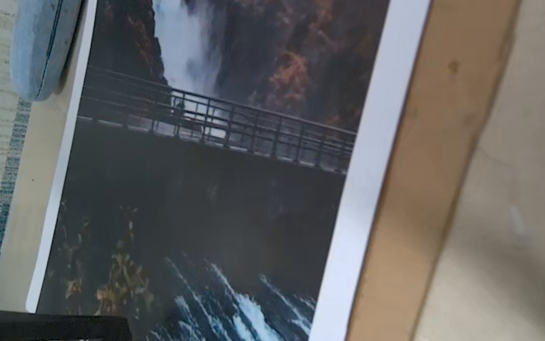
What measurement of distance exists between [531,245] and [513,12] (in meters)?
0.065

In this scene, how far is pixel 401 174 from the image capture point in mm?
142

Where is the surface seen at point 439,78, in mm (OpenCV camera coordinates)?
(55, -28, 136)

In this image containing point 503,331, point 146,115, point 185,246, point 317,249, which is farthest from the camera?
point 146,115

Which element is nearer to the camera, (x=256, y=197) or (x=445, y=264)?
(x=445, y=264)

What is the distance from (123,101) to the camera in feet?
0.965

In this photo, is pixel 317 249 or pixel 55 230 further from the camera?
pixel 55 230

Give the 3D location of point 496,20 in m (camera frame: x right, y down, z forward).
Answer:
(0.069, -0.042, 0.126)

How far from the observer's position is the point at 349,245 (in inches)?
6.05

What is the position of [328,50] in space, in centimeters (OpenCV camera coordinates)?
(2.3, -4.5, 17.1)

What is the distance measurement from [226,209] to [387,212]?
0.089 meters

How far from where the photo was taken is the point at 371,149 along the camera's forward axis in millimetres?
151

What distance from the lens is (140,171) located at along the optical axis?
0.269 m

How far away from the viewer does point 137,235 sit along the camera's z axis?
0.266 meters

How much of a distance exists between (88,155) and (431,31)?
0.265 metres

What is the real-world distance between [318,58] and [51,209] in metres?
0.288

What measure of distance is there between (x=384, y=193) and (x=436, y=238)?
0.078 ft

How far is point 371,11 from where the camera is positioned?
15.8 cm

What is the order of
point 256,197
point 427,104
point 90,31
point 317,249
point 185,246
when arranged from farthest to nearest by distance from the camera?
point 90,31, point 185,246, point 256,197, point 317,249, point 427,104

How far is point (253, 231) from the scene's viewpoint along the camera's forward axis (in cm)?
19.2

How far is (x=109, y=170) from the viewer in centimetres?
29.9

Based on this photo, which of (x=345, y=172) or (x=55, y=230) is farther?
(x=55, y=230)

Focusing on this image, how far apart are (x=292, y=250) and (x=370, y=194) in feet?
0.141
